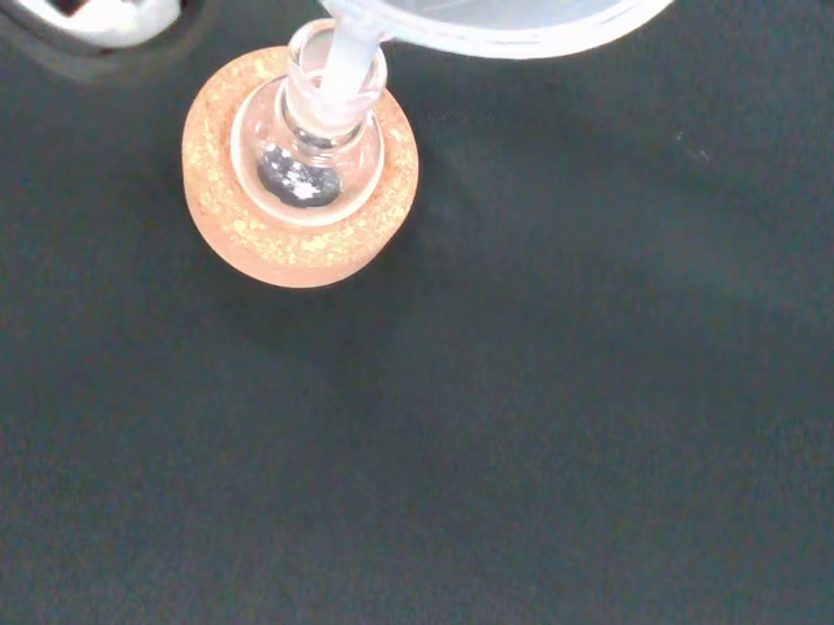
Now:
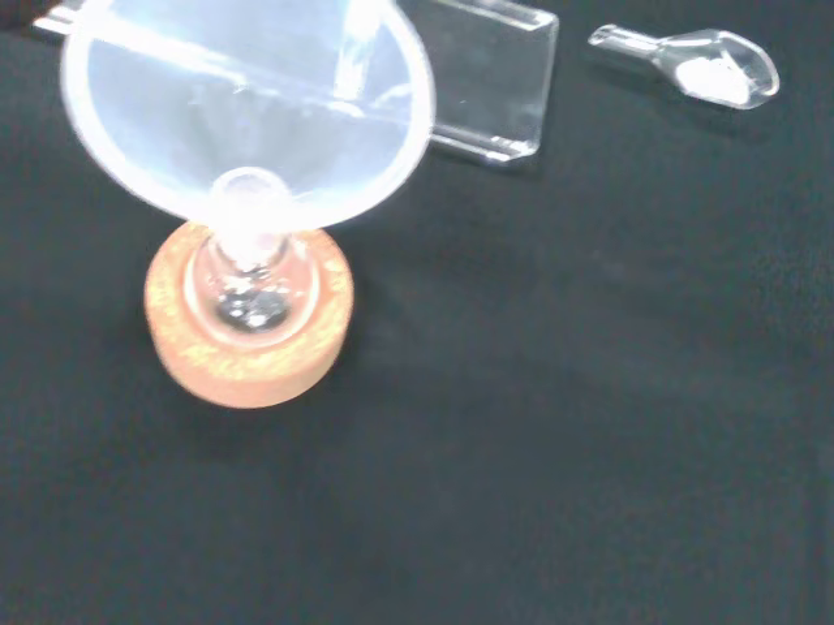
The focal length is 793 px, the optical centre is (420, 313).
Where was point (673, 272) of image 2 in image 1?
[761, 164]
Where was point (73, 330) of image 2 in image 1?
[93, 180]
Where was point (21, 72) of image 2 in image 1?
out of view
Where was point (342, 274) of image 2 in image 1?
[407, 145]
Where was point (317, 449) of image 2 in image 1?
[365, 340]
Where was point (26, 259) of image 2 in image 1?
[35, 88]
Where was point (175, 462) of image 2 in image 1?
[211, 344]
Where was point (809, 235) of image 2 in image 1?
out of view
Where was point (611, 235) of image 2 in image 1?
[701, 114]
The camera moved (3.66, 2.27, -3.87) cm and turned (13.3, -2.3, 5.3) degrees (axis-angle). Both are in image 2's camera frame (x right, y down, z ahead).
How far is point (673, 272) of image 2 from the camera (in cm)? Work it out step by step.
Match in image 1: (761, 164)
Lens distortion: small
Without the rotation = (761, 164) rotated by (-13.3, 2.3, -5.3) degrees = (785, 316)
Disparity in x = 785 - 673 = 112 px
Pixels from centre = 785 - 420 = 365 px
Depth = (focal length × move right - pixels from centre × move ahead) / disparity = (793 × 3.66 - 365 × (-3.87)) / 112 = (2902.38 - (-1412.55)) / 112 = 4314.93 / 112 = 38.5 cm
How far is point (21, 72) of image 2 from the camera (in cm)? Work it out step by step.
Match in image 1: out of view, so can't triangulate
Depth by eye ≈ 36.4 cm
